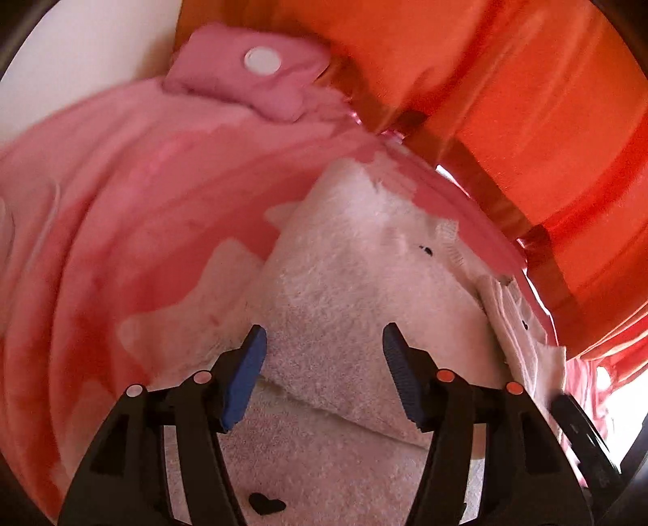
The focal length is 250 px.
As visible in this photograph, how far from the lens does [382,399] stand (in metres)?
0.127

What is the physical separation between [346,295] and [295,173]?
0.136m

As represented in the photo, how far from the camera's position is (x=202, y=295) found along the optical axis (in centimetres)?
13.6

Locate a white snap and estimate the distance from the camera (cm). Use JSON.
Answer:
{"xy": [262, 60], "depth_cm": 24.2}

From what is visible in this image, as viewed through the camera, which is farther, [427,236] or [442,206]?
[442,206]

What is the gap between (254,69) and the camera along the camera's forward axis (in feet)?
0.802

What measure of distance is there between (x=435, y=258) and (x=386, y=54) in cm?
28.8

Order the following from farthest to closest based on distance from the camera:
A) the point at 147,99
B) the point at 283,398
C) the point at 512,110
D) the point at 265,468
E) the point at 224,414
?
the point at 512,110, the point at 147,99, the point at 283,398, the point at 265,468, the point at 224,414

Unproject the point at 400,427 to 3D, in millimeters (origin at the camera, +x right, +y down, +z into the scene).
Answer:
(46, 99, 121)

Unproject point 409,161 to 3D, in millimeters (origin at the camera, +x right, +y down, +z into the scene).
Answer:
(134, -160, 354)

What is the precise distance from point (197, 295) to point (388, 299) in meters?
0.126

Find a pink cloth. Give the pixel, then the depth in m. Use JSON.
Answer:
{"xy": [122, 182], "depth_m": 0.135}

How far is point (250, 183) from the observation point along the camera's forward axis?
7.86 inches

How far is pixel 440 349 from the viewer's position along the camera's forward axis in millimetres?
169

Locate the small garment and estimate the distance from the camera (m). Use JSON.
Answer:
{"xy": [357, 283], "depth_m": 0.166}

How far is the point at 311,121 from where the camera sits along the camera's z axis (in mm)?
297

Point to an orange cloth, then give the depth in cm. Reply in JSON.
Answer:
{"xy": [506, 101], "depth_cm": 23.0}

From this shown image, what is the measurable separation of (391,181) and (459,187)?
0.618 ft

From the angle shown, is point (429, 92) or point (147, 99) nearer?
point (147, 99)

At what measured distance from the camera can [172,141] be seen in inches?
6.92

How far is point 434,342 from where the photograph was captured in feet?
0.558
